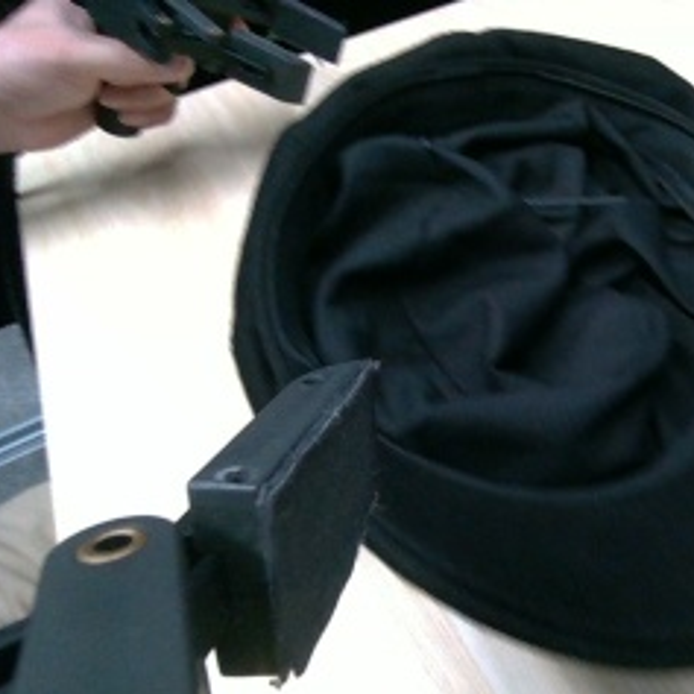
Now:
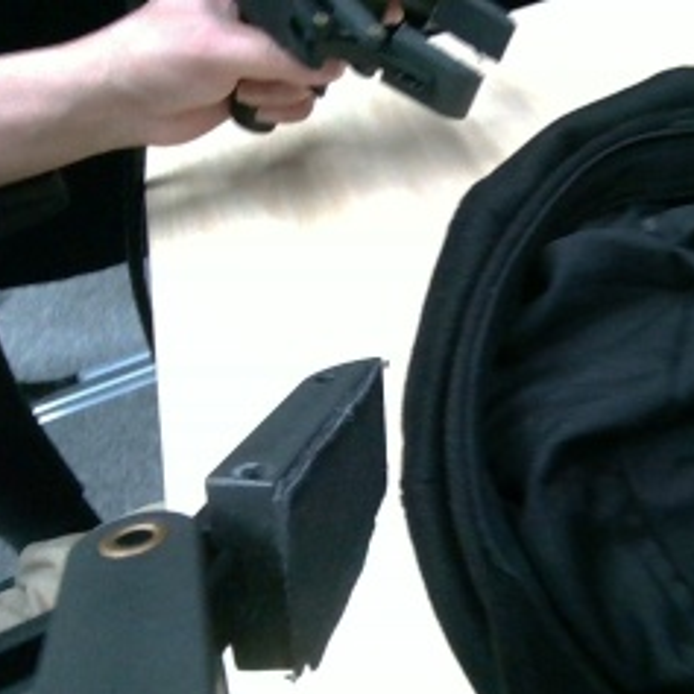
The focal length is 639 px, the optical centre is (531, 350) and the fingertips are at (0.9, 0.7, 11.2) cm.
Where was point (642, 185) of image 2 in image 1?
[424, 122]
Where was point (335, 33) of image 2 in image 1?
[179, 33]
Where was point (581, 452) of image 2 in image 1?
[362, 287]
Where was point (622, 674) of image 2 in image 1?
[391, 430]
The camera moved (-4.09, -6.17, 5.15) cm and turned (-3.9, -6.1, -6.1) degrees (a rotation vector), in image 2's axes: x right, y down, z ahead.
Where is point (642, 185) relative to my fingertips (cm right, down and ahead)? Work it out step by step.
In image 1: (424, 122)
Lens distortion: small
With the camera's turn undone = (424, 122) rotated by (3.9, 6.1, 6.1) degrees = (518, 68)
Shift in x = 518 - 642 = -124 px
Pixels from centre = 518 - 531 = -13 px
Depth = (focal length * move right - pixels from centre * move ahead) / shift = (639 * (-4.09) - (-13) * 5.15) / (-124) = (-2613.51 - (-66.95)) / (-124) = -2546.56 / (-124) = 20.5 cm
Right of the camera = (x - centre x) * depth / focal length = (642 - 531) * 20.5 / 639 = 3.6 cm
Down from the camera = (y - centre y) * depth / focal length = (185 - 350) * 20.5 / 639 = -5.3 cm
Offset = (right, down, depth) - fingertips = (3.6, -5.3, 20.5) - (0.9, 0.7, 11.2) = (2.7, -6.0, 9.3) cm
Between the fingers? no
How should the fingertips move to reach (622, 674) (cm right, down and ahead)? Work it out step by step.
In image 1: (391, 430)
Lens distortion: small
With the camera's turn undone = (391, 430) rotated by (3.9, 6.1, 6.1) degrees = (456, 374)
Shift in y = 374 - 674 = -300 px
Pixels from centre = 374 - 350 = 24 px
Depth = (focal length * move down - pixels from centre * move ahead) / shift = (639 * (-6.17) - 24 * 5.15) / (-300) = (-3942.63 - 123.6) / (-300) = -4066.23 / (-300) = 13.6 cm
Right of the camera = (x - centre x) * depth / focal length = (622 - 531) * 13.6 / 639 = 1.9 cm
Down from the camera = (y - centre y) * depth / focal length = (674 - 350) * 13.6 / 639 = 6.9 cm
Offset = (right, down, depth) - fingertips = (1.9, 6.9, 13.6) - (0.9, 0.7, 11.2) = (1.0, 6.2, 2.4) cm
Between the fingers? no
